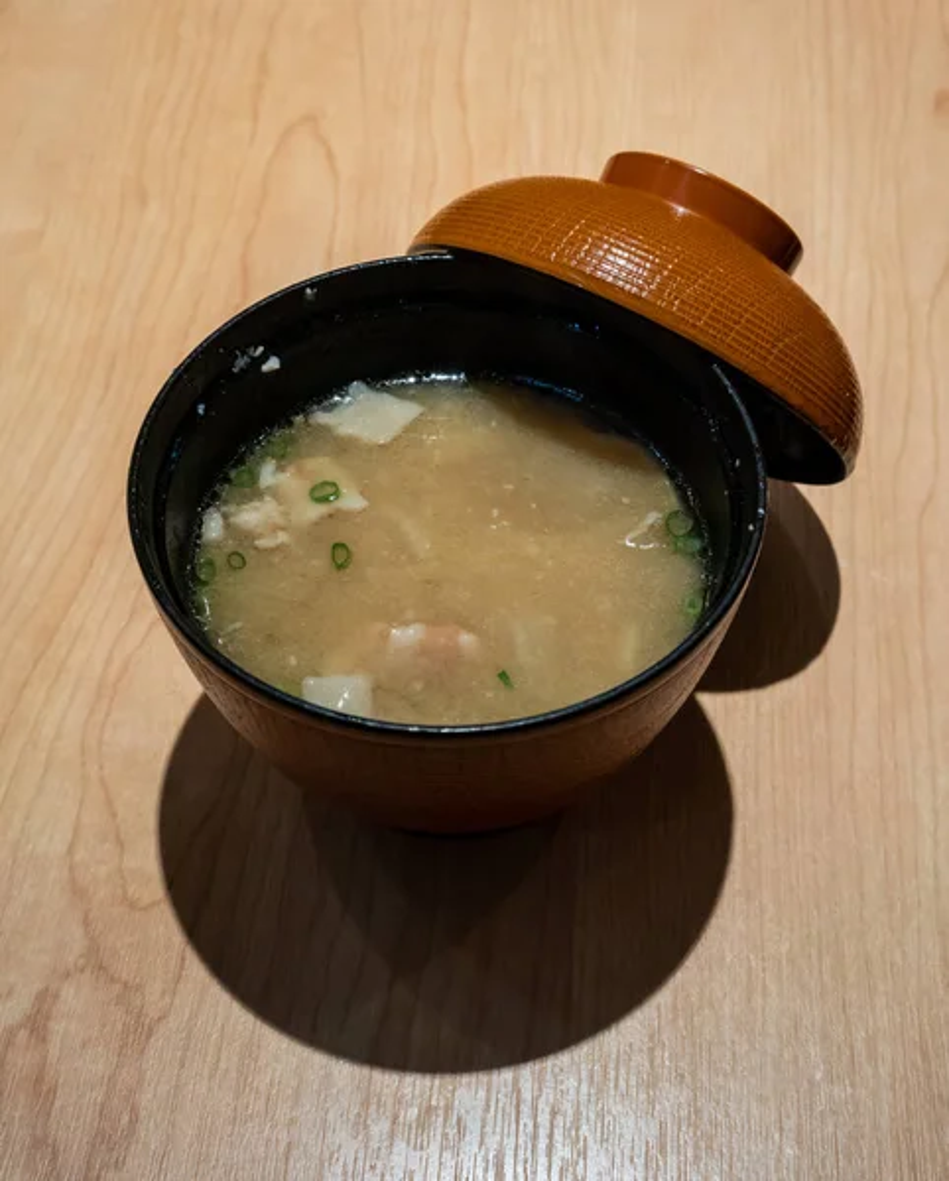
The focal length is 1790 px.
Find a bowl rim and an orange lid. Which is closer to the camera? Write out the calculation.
Bowl rim: at (404, 729), depth ≈ 29.6 cm
Orange lid: at (688, 286), depth ≈ 35.2 cm
Compare the depths: 29.6 < 35.2
Closer: bowl rim
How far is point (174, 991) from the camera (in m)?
0.340
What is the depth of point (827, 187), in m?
0.482
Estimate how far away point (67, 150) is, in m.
0.493
